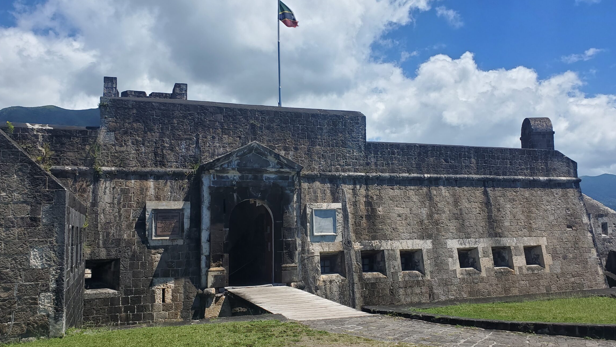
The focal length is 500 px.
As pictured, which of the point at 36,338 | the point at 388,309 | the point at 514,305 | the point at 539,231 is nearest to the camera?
the point at 36,338

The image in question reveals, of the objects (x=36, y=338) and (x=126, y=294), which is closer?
(x=36, y=338)

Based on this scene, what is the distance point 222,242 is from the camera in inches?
523

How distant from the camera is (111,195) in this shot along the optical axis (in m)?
13.1

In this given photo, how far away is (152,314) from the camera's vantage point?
12720 mm

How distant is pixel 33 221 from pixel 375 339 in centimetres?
618

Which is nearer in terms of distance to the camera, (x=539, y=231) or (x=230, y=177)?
(x=230, y=177)

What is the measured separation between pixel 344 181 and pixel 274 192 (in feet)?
8.62

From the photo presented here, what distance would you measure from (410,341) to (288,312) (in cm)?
312

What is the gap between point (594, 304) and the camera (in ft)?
46.0

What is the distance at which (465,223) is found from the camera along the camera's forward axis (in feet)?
54.3

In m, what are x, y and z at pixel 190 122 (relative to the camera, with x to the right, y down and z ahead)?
(-3.31, -1.43, 14.09)

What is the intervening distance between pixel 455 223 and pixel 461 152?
252cm

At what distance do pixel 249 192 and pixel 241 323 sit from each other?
5.26 meters

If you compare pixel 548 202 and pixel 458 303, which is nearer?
pixel 458 303

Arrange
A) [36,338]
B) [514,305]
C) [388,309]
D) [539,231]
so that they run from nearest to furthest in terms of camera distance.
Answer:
[36,338], [388,309], [514,305], [539,231]

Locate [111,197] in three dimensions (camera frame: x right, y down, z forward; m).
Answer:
(-5.13, 0.62, 13.05)

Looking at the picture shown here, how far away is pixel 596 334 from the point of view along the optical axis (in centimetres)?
857

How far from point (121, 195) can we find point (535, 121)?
590 inches

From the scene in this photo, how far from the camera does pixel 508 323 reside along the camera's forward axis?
8962mm

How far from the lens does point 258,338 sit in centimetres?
769

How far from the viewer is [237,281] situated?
16720 mm

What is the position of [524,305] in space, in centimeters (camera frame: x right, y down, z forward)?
(619, 378, 1402)
